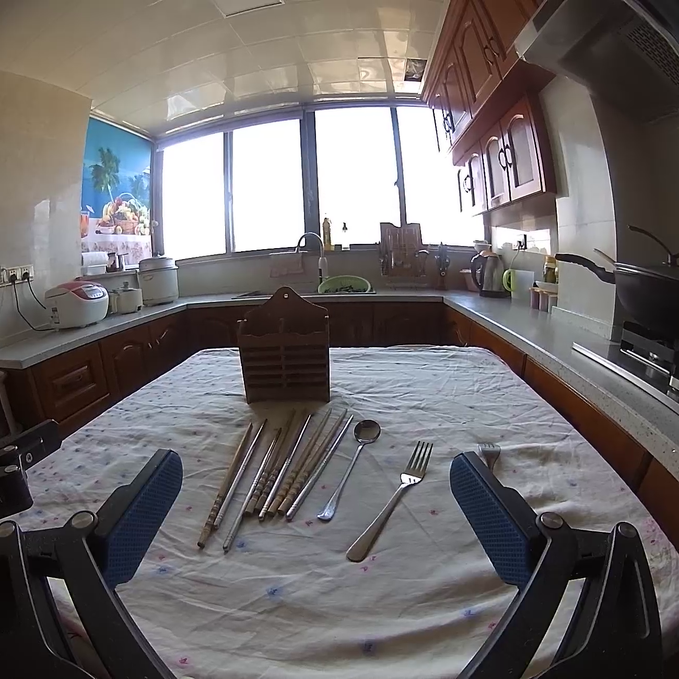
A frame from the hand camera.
- From the camera's point of view, is the fork at (413, 475) or the slatted holder at (282, 338) farther away?
A. the fork
B. the slatted holder
- B. the slatted holder
- In the real world, how wide is the slatted holder at (282, 338)?
A. 144 mm
B. 313 mm
C. 1493 mm
D. 684 mm
- A. 144 mm
- The spoon at (366, 430) is how far from the camera?
A. 744 mm
B. 409 mm
- B. 409 mm
